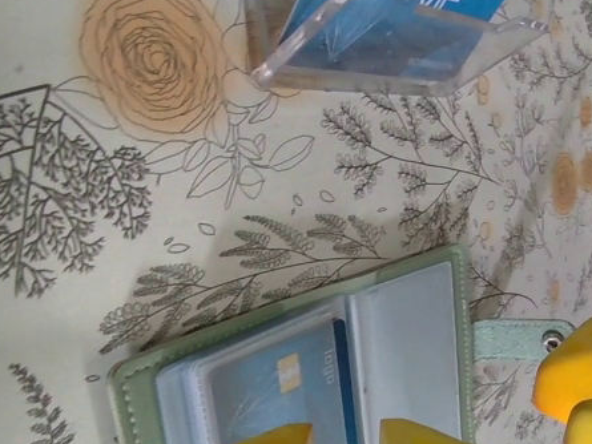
> Is the blue credit card @ column 274, row 396 nearer to the camera than the point at column 387, row 242, or the other way round?
the blue credit card @ column 274, row 396
> The point at column 80, row 426 — depth?
roughly 12.9 cm
> Between the point at column 451, row 57 and the point at column 516, row 57, which is nearer the lens?
the point at column 451, row 57
